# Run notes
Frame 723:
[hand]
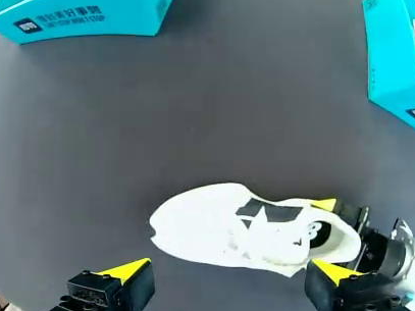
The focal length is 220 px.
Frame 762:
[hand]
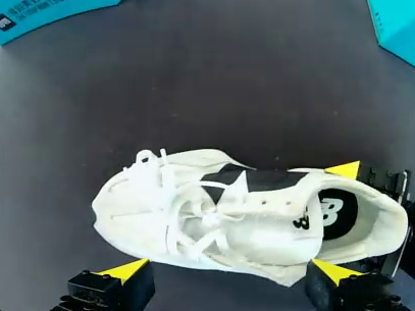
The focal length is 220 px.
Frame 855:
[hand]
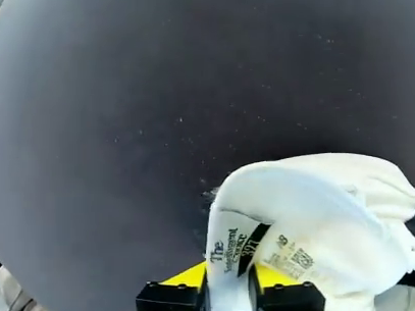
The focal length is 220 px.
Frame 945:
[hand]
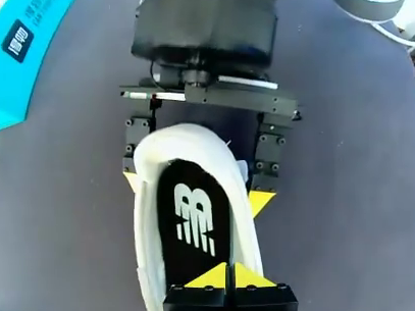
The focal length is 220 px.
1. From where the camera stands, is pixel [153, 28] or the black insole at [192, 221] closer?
Pixel [153, 28], by the look of it.
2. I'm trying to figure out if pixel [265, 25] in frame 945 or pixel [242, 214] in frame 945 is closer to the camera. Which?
It looks like pixel [265, 25] in frame 945 is nearer.
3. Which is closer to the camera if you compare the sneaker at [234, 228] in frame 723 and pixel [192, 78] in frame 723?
The sneaker at [234, 228] in frame 723, I think.
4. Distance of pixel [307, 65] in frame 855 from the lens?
It's 0.131 meters away.
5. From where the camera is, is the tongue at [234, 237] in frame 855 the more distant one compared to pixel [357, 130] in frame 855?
no
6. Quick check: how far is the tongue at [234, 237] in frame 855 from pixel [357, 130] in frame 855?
0.115 meters or so.
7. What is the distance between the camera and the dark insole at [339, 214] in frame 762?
Close to 0.184 meters.
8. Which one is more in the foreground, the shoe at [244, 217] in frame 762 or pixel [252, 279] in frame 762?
The shoe at [244, 217] in frame 762 is closer.
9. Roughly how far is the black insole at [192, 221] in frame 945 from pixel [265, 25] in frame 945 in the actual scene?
I get 0.144 meters.
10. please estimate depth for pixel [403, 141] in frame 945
About 0.210 meters.
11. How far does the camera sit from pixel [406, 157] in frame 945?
Somewhere near 0.206 meters.
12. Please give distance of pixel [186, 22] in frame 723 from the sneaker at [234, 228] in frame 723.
Close to 0.333 meters.
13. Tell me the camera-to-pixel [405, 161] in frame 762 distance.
Pixel [405, 161] in frame 762 sits about 0.221 meters away.
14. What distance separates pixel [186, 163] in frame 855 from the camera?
Estimated at 0.155 meters.
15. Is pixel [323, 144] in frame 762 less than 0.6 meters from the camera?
yes
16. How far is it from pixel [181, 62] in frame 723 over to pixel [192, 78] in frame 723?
Estimated: 0.033 meters.
